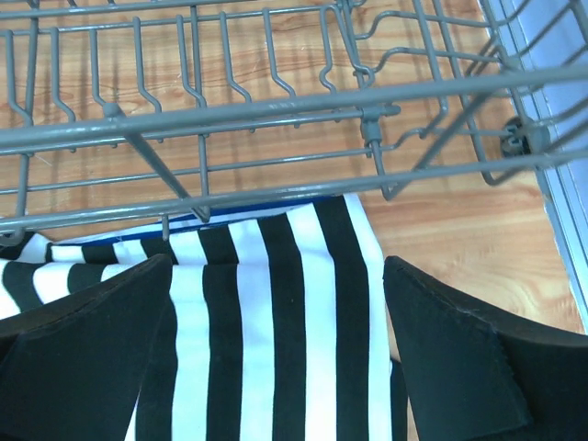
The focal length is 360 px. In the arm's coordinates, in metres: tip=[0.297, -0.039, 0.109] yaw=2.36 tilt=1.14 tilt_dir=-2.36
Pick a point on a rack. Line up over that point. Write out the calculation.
Rack: at (33, 23)
Going straight down, the gripper lands at: (275, 281)
Offset right in the picture ≈ -0.170 m
Offset up in the picture ≈ 0.173 m
Picture right, in the arm's axes = (cos(yaw), sin(yaw)) = (cos(2.36), sin(2.36)) = (-0.710, 0.704)
Picture up, in the arm's axes = (-sin(yaw), cos(yaw)) = (-0.704, -0.710)
Move = offset right × picture right + offset up × picture up = -0.170 × (-0.710, 0.704) + 0.173 × (-0.704, -0.710) = (-0.001, -0.243) m
New position = tip + move = (0.297, -0.039) + (-0.001, -0.243) = (0.296, -0.282) m
Distance to move = √((-0.001)² + (-0.243)²) = 0.243 m
Lined up already (within 0.02 m)? 0.243 ≥ 0.02, so no
